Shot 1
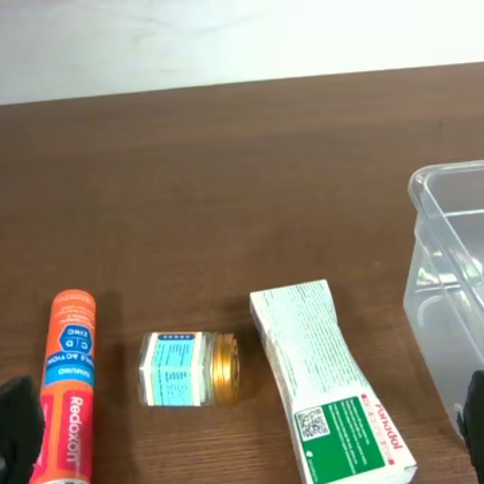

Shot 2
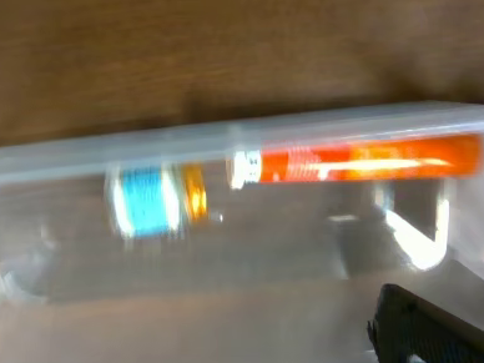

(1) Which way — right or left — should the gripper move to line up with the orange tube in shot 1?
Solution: left
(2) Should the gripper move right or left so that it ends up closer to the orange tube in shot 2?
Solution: right
